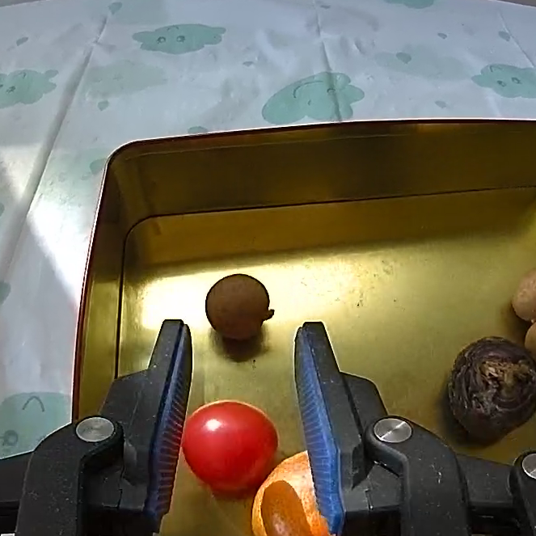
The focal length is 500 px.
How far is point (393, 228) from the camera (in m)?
0.232
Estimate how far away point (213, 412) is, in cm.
15.0
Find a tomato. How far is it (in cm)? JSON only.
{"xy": [230, 441], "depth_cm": 14.3}
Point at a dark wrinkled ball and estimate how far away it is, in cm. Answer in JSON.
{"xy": [495, 382], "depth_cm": 15.3}
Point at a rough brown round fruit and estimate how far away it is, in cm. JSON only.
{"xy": [238, 298], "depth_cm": 18.8}
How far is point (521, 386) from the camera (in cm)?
15.0
